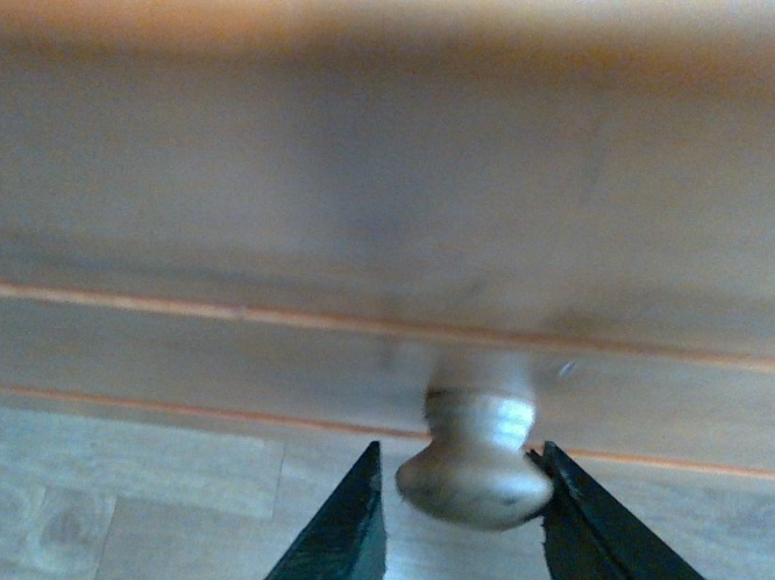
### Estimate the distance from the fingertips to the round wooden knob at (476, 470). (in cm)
About 2.4 centimeters straight-line.

